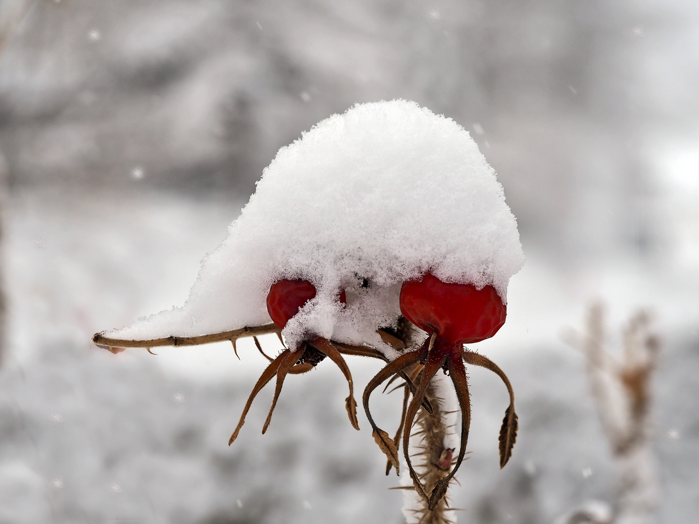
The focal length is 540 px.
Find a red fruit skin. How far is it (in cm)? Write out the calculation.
Pixel: (452, 309)
Endpoints: (400, 297), (504, 322)
Span in the image = sqrt((504 - 400)^2 + (322 - 297)^2) = 107 px
Physical span ≈ 2.2 cm
Depth = focal length * physical span / span in the image = 540 * 2.2 / 107 = 11.1 cm
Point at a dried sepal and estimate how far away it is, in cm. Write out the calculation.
Pixel: (412, 412)
Endpoints: (418, 493), (432, 336)
Span in the image = sqrt((432 - 418)^2 + (493 - 336)^2) = 158 px
Physical span ≈ 3.1 cm
Depth = focal length * physical span / span in the image = 540 * 3.1 / 158 = 10.6 cm
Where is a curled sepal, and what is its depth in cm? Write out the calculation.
Pixel: (465, 426)
Endpoints: (433, 509), (462, 360)
Span in the image = sqrt((462 - 433)^2 + (509 - 360)^2) = 152 px
Physical span ≈ 3.0 cm
Depth = focal length * physical span / span in the image = 540 * 3.0 / 152 = 10.7 cm
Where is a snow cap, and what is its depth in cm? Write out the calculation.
Pixel: (356, 229)
Endpoints: (104, 334), (492, 170)
Span in the image = sqrt((492 - 104)^2 + (334 - 170)^2) = 421 px
Physical span ≈ 9.3 cm
Depth = focal length * physical span / span in the image = 540 * 9.3 / 421 = 11.9 cm
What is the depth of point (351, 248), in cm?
11.5
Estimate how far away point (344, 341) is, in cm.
11.8
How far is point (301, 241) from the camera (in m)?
0.119
